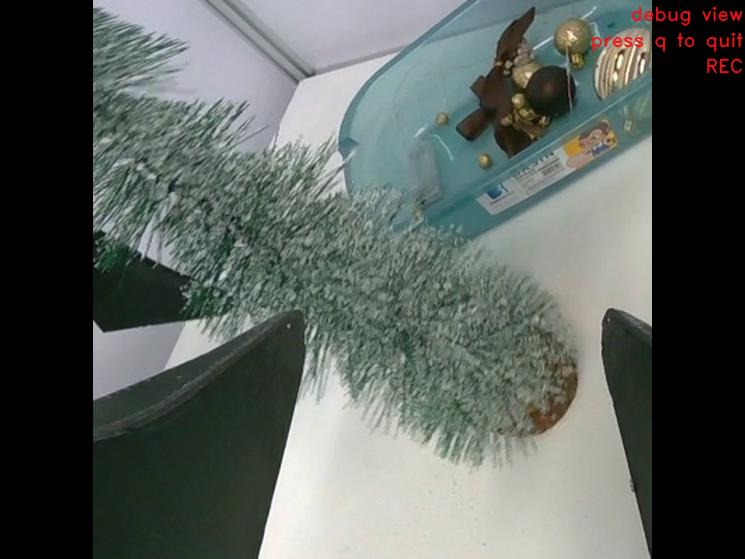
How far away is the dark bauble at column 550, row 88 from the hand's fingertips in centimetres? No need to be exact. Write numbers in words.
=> forty-one centimetres
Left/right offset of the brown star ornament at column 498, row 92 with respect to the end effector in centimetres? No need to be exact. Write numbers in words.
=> right five centimetres
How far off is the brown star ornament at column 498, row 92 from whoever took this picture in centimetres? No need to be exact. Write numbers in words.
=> fifty-five centimetres
